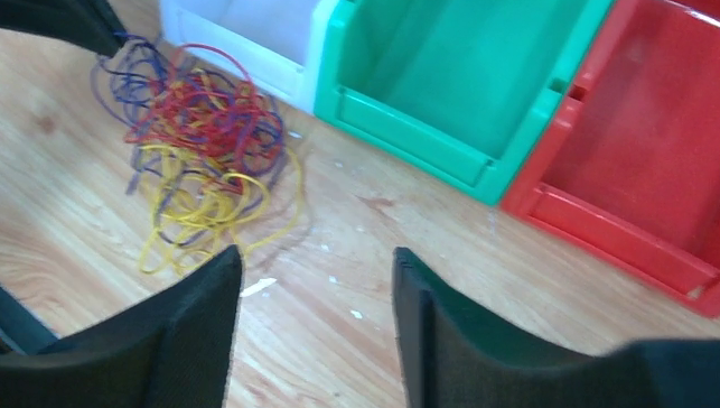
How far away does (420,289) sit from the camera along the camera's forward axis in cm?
10.7

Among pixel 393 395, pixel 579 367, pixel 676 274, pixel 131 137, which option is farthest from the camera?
pixel 131 137

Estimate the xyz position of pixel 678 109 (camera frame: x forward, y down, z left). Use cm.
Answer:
(29.2, -5.6, -18.9)

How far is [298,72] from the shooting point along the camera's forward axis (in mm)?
283

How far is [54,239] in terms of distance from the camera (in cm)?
34.2

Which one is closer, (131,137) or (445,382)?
(445,382)

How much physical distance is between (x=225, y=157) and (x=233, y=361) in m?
0.132

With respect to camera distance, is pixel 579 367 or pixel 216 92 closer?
pixel 579 367

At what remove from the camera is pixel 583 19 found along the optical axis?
0.759 ft

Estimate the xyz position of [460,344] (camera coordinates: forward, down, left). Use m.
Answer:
(0.076, 0.022, -0.016)

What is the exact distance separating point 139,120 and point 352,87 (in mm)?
164

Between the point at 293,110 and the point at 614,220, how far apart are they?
0.205 meters

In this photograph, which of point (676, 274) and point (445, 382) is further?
point (676, 274)

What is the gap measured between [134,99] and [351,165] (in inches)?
6.78

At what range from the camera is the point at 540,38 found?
309 mm

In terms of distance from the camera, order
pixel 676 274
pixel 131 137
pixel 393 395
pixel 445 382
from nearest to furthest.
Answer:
1. pixel 445 382
2. pixel 676 274
3. pixel 393 395
4. pixel 131 137

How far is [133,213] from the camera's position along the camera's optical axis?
336 mm

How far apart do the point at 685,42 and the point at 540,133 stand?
0.466 feet

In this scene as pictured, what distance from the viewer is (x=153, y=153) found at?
13.38 inches

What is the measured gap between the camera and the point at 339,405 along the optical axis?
0.299 meters

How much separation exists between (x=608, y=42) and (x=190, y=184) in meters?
0.265

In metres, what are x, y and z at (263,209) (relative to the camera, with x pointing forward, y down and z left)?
(0.323, 0.003, 0.065)

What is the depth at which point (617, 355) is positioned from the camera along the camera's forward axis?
4.1 centimetres
